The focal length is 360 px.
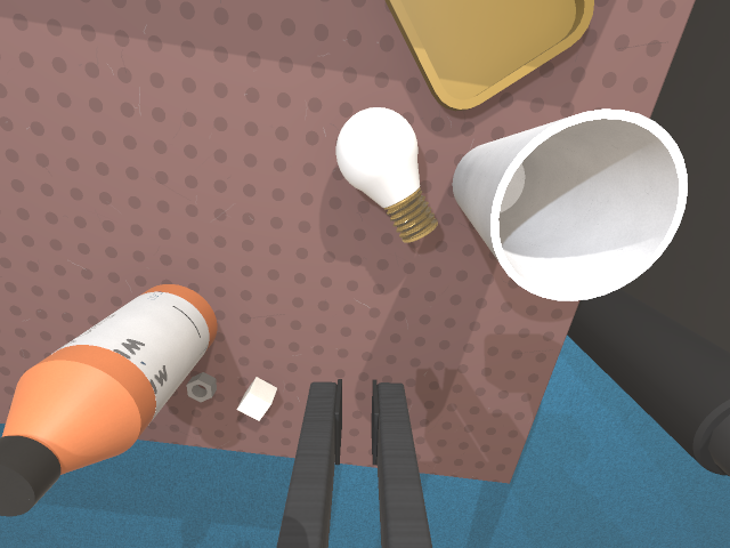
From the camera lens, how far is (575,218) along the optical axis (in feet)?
0.597

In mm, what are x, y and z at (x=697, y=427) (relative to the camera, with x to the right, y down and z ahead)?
(265, 122, 286)

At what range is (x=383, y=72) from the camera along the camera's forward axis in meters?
0.217

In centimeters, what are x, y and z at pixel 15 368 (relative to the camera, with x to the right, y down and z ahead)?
(-28.6, 7.7, 29.3)

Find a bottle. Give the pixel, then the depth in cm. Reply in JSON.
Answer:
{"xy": [99, 391], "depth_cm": 17.1}

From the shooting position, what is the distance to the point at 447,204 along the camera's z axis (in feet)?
0.800

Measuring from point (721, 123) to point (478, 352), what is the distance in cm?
59.6

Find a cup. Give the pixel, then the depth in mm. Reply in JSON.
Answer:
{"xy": [576, 201], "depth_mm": 184}

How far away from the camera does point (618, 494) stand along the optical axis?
1347 mm

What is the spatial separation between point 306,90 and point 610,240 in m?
0.185

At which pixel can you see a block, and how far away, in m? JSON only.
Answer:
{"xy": [257, 399], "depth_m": 0.277}

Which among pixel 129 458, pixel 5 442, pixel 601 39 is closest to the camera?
pixel 5 442

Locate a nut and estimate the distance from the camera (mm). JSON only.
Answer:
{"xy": [199, 391], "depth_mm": 294}

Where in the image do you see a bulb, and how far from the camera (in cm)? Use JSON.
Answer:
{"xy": [386, 168], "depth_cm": 19.2}

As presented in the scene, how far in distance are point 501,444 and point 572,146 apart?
0.257 metres

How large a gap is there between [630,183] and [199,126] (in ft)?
0.777

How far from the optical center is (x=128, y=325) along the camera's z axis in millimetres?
208

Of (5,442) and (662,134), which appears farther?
(5,442)

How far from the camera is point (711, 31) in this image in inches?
22.95

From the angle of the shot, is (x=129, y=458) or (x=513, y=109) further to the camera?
(x=129, y=458)

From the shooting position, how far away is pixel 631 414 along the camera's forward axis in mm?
1220

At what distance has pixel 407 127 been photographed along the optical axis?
0.639ft
